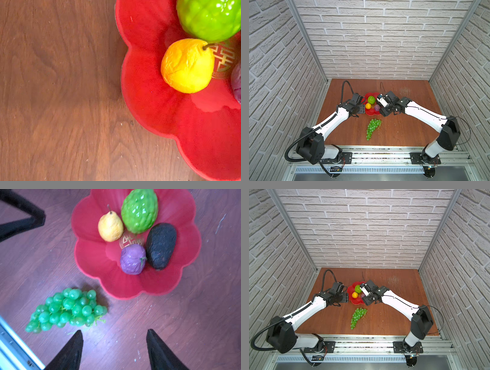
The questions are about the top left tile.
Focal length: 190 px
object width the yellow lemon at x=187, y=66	2.0 inches
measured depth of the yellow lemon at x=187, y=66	7.0 inches
